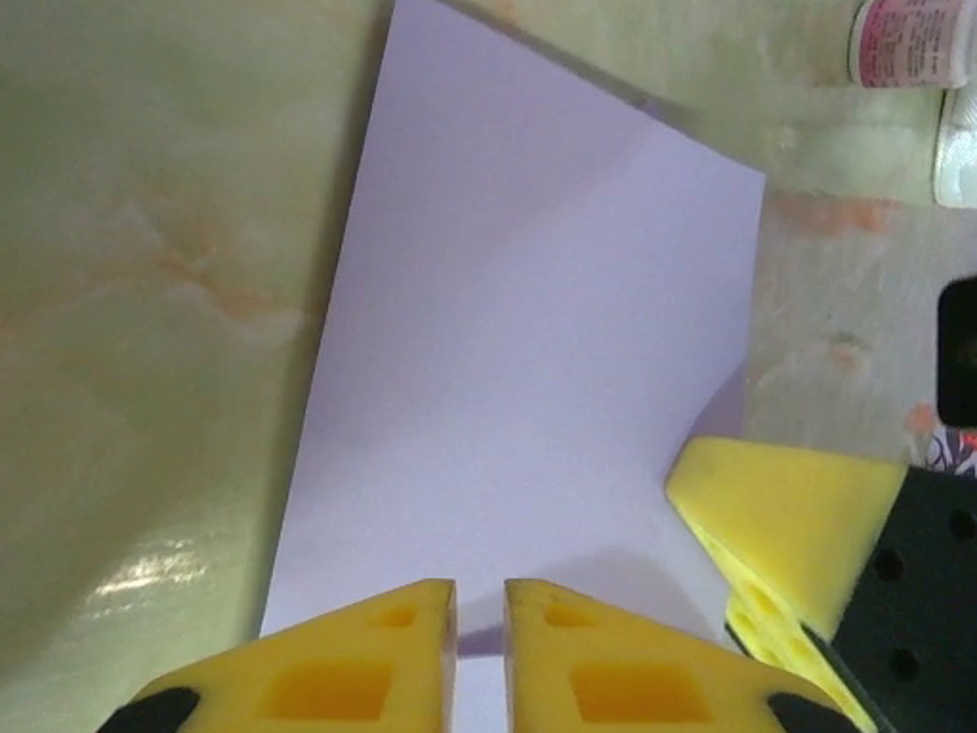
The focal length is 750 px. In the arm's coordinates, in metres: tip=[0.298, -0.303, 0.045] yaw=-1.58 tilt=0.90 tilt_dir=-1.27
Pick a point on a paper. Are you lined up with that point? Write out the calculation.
Paper: at (540, 296)
Where the gripper would land if lowered straight down: (324, 491)
Gap right in the picture ≈ 0.052 m
Gap up in the picture ≈ 0.022 m
Picture right, in the arm's axes = (cos(yaw), sin(yaw)) = (cos(-1.58), sin(-1.58)) = (-0.009, -1.000)
Picture up, in the arm's axes = (-sin(yaw), cos(yaw)) = (1.000, -0.009)
Move = gap right × picture right + gap up × picture up = 0.052 × (-0.009, -1.000) + 0.022 × (1.000, -0.009) = (0.022, -0.052) m
Goal = tip + move = (0.298, -0.303) + (0.022, -0.052) = (0.320, -0.355) m
Distance to move = √(0.022² + (-0.052)²) = 0.056 m
Lined up (within 0.02 m)? 0.056 ≥ 0.02, so no
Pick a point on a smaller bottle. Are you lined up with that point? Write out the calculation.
Smaller bottle: at (970, 37)
Where the gripper would land if lowered straight down: (324, 491)
Gap right in the picture ≈ 0.214 m
Gap up in the picture ≈ 0.082 m
Picture right, in the arm's axes = (cos(yaw), sin(yaw)) = (cos(-1.58), sin(-1.58)) = (-0.009, -1.000)
Picture up, in the arm's axes = (-sin(yaw), cos(yaw)) = (1.000, -0.009)
Move = gap right × picture right + gap up × picture up = 0.214 × (-0.009, -1.000) + 0.082 × (1.000, -0.009) = (0.080, -0.215) m
Goal = tip + move = (0.298, -0.303) + (0.080, -0.215) = (0.378, -0.518) m
Distance to move = √(0.080² + (-0.215)²) = 0.229 m
Lined up (within 0.02 m)? 0.229 ≥ 0.02, so no
